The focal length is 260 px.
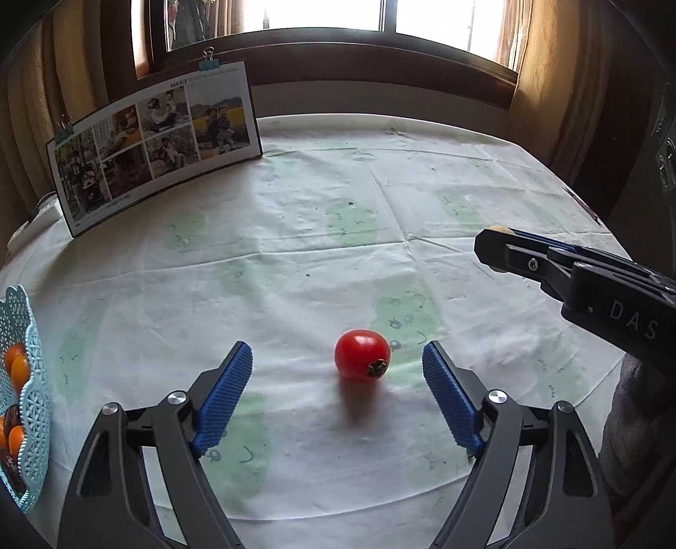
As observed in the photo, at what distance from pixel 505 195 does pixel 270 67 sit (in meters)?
0.616

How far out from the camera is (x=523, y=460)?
94 millimetres

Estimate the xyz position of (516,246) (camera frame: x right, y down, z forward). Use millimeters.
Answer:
(85, -14, 100)

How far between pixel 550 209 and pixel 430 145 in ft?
0.708

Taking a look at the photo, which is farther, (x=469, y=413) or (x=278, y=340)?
(x=278, y=340)

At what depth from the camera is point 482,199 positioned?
26.4 centimetres

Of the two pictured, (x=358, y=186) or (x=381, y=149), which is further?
(x=381, y=149)

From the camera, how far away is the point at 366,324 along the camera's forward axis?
158 millimetres

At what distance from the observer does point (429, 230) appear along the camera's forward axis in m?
0.218

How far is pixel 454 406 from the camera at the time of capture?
7.4 centimetres

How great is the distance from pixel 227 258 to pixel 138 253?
10.0cm

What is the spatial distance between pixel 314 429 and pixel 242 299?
9.4cm

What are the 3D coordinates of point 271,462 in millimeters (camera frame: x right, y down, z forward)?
(-32, 92, 102)

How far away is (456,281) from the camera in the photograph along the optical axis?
0.181 meters

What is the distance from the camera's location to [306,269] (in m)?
0.185

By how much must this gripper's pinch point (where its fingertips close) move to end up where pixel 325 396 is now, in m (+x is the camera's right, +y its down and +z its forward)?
(-0.005, 0.028, -0.003)

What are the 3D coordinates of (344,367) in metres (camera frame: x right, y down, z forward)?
(0.004, 0.045, 0.124)

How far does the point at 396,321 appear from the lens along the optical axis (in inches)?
6.27

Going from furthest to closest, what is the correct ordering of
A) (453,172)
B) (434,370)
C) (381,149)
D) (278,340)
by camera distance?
1. (381,149)
2. (453,172)
3. (278,340)
4. (434,370)

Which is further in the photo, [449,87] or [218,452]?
[449,87]

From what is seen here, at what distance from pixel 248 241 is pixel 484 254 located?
0.556 feet

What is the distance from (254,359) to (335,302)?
0.205ft

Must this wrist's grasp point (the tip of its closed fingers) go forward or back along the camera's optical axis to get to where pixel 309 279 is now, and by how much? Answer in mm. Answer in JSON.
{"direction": "forward", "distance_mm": 48}

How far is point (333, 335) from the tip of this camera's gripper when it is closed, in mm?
22

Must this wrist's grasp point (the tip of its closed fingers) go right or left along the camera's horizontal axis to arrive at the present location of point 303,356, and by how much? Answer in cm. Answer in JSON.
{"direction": "left", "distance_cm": 1.8}

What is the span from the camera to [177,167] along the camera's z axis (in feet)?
0.844

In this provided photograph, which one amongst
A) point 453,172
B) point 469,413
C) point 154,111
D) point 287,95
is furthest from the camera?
point 287,95
